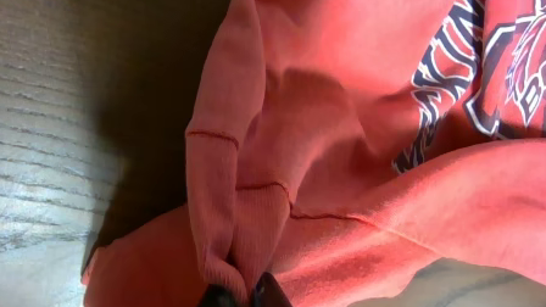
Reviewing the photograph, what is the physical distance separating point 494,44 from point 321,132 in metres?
0.113

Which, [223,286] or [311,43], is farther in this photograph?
[311,43]

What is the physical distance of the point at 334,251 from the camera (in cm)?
19.8

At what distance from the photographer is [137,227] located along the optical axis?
7.28 inches

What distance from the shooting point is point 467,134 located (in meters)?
0.237

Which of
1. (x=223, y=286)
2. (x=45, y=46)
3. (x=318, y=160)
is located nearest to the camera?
(x=223, y=286)

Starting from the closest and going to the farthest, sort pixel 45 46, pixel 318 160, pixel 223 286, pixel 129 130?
pixel 223 286 < pixel 45 46 < pixel 129 130 < pixel 318 160

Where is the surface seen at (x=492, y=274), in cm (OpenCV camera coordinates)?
(16.1, 8.9, 30.1)

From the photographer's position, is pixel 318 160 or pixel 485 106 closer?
pixel 318 160

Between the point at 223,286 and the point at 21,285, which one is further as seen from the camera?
the point at 21,285

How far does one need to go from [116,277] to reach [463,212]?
0.191 metres

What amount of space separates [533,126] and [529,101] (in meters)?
0.016

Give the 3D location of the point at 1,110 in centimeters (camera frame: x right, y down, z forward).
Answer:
(-10.9, -1.7, 15.1)

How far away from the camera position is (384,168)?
21.3cm

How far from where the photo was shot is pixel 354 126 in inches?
7.86

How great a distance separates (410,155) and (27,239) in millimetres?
193

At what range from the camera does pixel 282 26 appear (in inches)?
6.82

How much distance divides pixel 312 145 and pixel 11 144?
0.425 feet

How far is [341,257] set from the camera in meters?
0.204

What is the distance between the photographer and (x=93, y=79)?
0.162 m

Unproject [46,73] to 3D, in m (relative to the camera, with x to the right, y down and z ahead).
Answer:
(-0.092, -0.033, 0.154)

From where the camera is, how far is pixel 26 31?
148mm

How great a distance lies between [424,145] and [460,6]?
75mm
